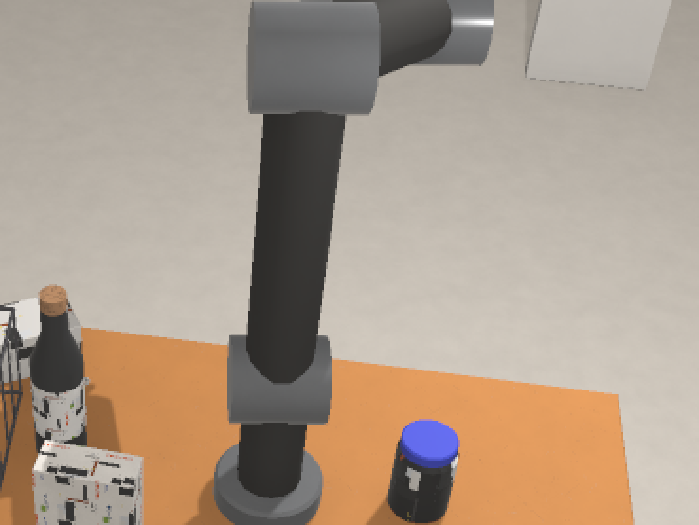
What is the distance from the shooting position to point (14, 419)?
151.1 centimetres

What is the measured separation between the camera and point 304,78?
1072 mm

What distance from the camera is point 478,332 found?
2.974 m

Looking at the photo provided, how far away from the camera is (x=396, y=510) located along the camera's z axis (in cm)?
145.7

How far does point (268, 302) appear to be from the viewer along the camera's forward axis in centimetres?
125.0

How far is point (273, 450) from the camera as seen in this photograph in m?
1.375
